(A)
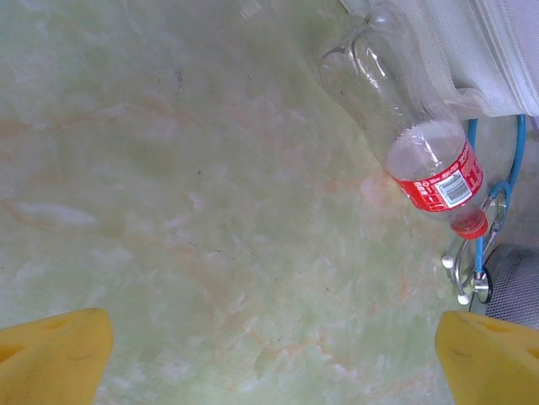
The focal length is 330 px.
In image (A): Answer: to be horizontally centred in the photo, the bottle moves left.
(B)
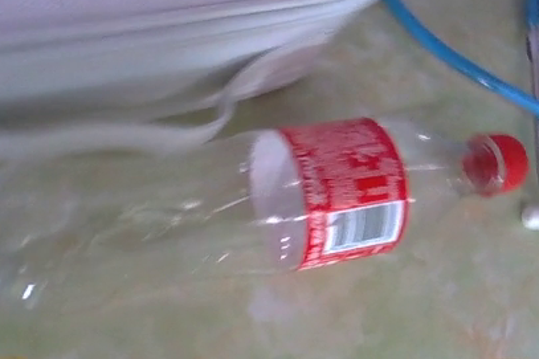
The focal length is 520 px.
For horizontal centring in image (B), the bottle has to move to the right.
